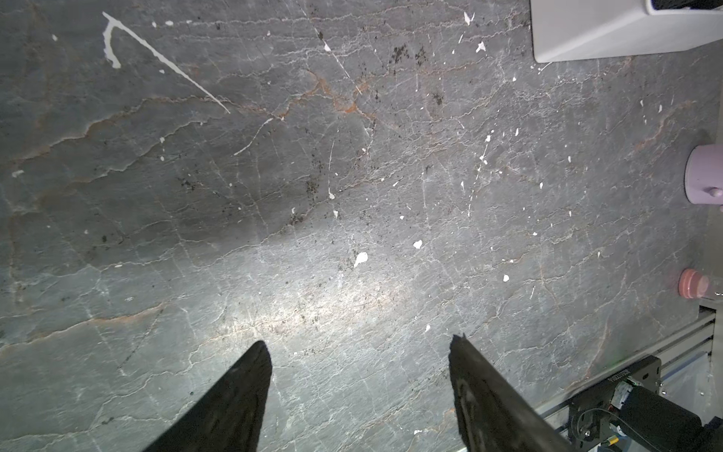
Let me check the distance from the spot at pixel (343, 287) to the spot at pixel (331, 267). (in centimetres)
1.7cm
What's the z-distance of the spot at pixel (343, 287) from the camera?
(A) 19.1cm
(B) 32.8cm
A
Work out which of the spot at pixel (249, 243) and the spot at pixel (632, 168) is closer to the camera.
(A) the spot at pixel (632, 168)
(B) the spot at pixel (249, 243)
B
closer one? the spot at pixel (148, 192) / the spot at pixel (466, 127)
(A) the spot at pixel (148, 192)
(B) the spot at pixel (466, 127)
A
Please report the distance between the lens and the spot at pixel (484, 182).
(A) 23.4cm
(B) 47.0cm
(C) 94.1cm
A
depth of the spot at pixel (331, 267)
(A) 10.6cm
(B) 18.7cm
B
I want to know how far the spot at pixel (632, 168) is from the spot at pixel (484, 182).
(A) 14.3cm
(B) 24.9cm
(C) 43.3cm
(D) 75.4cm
B
